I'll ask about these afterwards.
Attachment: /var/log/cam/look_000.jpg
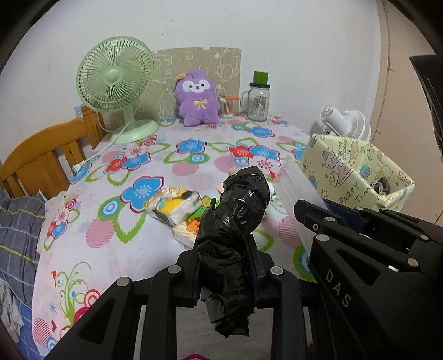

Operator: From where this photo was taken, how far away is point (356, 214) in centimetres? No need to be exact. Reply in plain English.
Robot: Point (356, 214) sits about 9 cm away.
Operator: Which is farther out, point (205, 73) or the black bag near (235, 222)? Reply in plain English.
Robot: The more distant is point (205, 73).
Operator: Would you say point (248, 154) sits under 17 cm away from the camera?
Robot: no
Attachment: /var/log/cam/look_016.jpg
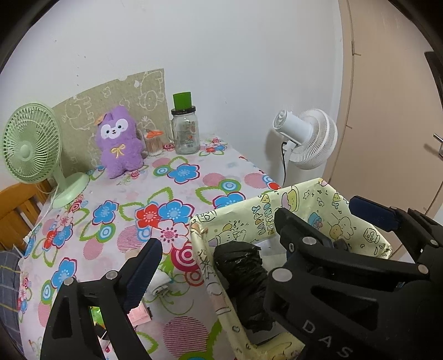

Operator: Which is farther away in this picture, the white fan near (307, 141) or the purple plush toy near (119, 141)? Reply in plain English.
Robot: The farther one is the white fan.
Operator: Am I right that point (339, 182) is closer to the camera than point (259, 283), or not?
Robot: no
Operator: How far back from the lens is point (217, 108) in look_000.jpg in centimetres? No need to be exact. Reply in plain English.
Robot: Estimated at 52 cm.
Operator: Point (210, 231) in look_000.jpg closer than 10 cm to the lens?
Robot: yes
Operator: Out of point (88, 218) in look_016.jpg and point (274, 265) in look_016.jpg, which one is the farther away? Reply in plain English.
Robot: Point (88, 218) in look_016.jpg sits farther back.
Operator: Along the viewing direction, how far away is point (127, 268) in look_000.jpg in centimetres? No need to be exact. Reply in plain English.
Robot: I'd estimate 17 cm.
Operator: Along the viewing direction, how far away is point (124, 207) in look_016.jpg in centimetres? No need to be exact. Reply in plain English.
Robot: That's 33 cm.
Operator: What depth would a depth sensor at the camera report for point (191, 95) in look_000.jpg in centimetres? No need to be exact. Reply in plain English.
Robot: I'd say 47 cm.
